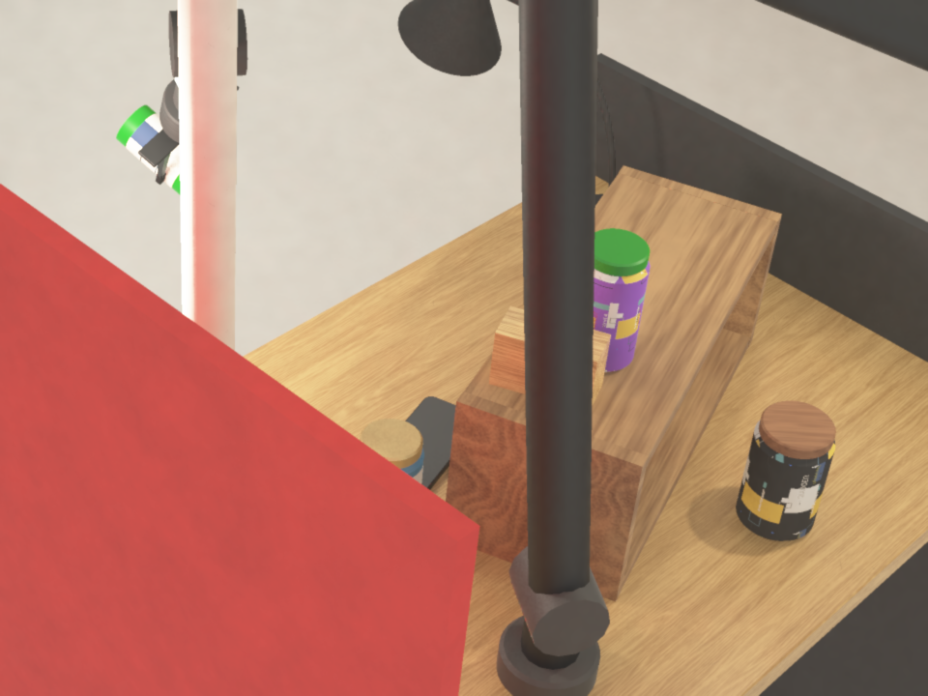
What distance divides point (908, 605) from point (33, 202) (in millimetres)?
1860

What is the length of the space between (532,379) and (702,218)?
0.617 metres

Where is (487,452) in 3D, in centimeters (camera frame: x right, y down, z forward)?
(2.3, 10.2, 176.8)

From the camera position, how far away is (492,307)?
2168 mm

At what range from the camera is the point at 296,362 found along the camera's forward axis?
2.058 m

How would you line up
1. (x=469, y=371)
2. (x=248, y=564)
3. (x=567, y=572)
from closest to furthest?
(x=248, y=564)
(x=567, y=572)
(x=469, y=371)

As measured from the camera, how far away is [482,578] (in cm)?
182.1

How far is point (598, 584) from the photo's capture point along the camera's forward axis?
1807mm

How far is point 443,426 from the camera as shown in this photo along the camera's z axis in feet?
6.502

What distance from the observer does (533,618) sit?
1.631 meters

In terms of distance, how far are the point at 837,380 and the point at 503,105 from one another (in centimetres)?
184.9

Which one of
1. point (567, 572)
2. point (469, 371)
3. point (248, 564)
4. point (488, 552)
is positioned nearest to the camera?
point (248, 564)

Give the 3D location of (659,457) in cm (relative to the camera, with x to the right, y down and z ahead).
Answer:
(21.1, 11.8, 195.9)

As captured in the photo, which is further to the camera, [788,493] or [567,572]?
[788,493]

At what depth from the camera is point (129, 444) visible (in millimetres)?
1349

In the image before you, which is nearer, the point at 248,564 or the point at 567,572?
the point at 248,564

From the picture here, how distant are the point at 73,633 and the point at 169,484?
0.301 m

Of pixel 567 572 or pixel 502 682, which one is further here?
pixel 502 682

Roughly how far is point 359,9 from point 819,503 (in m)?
2.493

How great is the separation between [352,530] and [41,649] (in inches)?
22.14

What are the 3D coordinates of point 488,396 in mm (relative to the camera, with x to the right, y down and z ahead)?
(24, 47, 1757)

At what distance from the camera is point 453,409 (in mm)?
2006

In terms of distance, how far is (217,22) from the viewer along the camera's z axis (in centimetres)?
150.6
